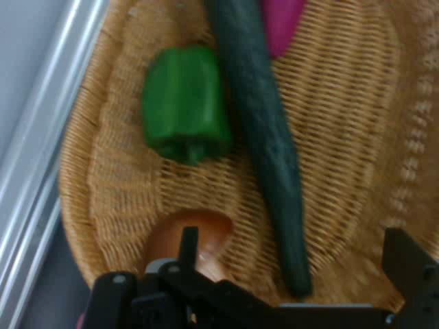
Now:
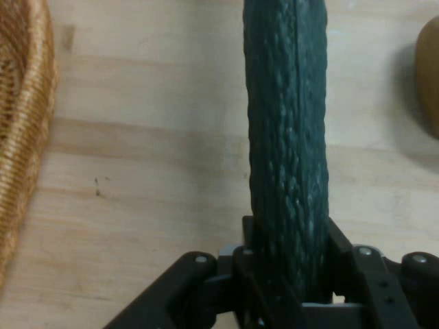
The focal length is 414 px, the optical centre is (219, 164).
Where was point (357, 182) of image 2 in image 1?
out of view
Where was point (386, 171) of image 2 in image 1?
out of view
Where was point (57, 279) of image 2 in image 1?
out of view
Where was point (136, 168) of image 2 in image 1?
out of view
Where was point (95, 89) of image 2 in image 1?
out of view
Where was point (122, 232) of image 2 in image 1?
out of view
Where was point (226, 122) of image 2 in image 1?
out of view
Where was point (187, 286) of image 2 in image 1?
on the gripper
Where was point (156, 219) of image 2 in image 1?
out of view
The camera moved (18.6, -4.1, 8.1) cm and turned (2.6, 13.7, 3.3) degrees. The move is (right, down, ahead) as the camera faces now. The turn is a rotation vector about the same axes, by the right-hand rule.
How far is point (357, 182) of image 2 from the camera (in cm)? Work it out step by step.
In image 1: out of view, so can't triangulate
Depth by eye ≈ 25.5 cm
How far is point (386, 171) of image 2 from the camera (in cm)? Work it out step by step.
In image 1: out of view, so can't triangulate
Depth by eye ≈ 25.6 cm
